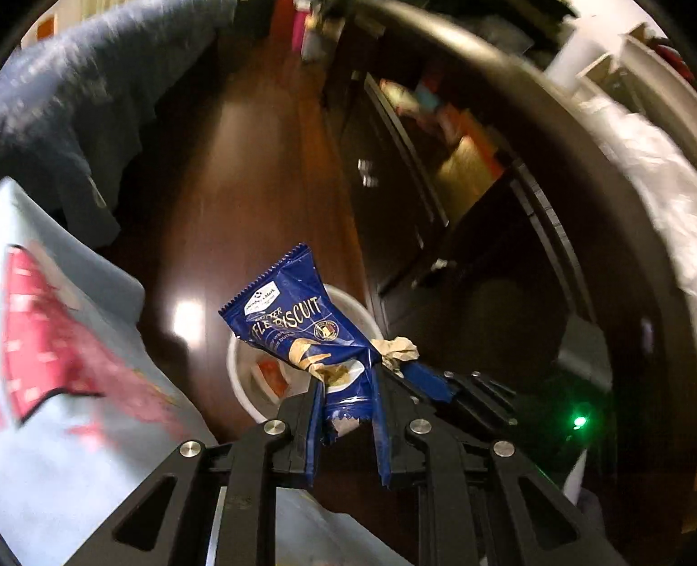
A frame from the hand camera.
what depth is the white bin located at x=241, y=380 at
Report lengths in meters. Reply in plain English. The white bin located at x=241, y=380 has a depth from the camera of 0.339 m.
Guess how far the orange scrap located at x=271, y=374 is from the lens. Report lengths in meters. Reply in plain English. Seen from the camera, the orange scrap located at x=271, y=374 lies at a depth of 0.513 m.
For the log: distance between the white bin located at x=241, y=380 and the blue biscuit wrapper located at x=300, y=329 in meters? Reply in plain English. Measured point to point, the white bin located at x=241, y=380 and the blue biscuit wrapper located at x=300, y=329 are 0.269 m apart.
